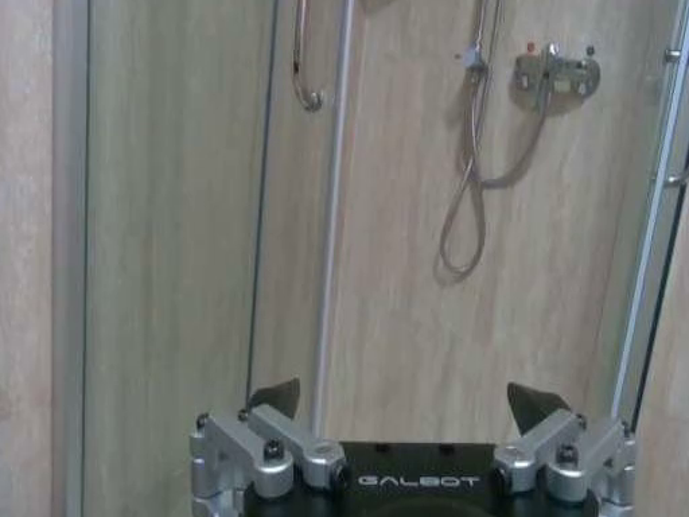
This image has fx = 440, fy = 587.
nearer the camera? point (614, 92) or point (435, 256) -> point (614, 92)
